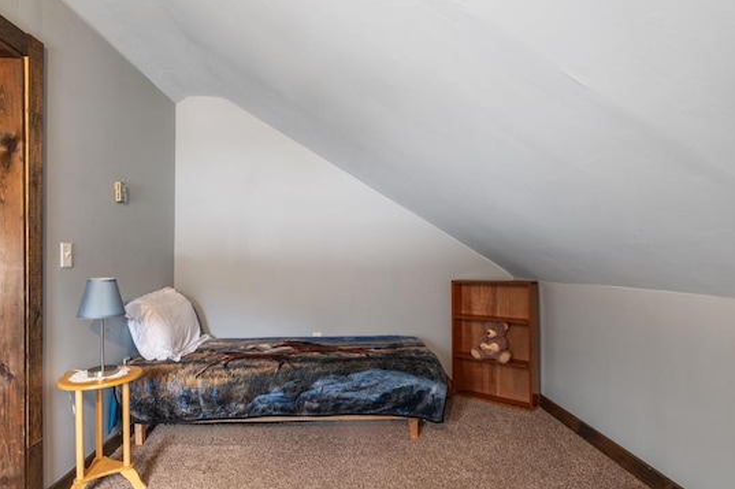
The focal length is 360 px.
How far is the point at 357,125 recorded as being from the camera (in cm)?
210

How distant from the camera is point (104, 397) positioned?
2021 millimetres

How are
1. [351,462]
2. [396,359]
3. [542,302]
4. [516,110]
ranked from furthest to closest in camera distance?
[542,302]
[396,359]
[351,462]
[516,110]

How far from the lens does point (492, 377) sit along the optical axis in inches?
122

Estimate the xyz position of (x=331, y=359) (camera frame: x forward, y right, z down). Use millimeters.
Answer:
(2383, -246, 776)

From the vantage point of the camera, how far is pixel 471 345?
320cm

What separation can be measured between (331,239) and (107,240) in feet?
5.58

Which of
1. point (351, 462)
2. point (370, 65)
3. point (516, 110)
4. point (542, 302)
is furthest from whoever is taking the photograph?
point (542, 302)

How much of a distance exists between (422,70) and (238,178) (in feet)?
7.68

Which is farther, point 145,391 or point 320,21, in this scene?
point 145,391

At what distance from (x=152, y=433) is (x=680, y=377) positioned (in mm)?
3016

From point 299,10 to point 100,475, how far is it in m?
2.27

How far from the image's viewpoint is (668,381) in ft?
5.93

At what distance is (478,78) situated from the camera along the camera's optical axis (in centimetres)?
116

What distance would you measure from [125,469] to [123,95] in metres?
2.23

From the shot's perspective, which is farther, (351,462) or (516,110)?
(351,462)

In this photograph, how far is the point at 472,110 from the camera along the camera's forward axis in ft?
4.38

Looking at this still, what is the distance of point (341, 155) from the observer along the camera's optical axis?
2.85 meters

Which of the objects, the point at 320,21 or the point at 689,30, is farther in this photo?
the point at 320,21

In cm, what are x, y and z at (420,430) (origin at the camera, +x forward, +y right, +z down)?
(241, 35, 126)

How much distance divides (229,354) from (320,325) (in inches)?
36.4

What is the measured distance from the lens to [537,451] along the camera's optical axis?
2.19 m

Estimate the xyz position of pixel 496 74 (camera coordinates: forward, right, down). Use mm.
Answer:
(1102, 376, -499)
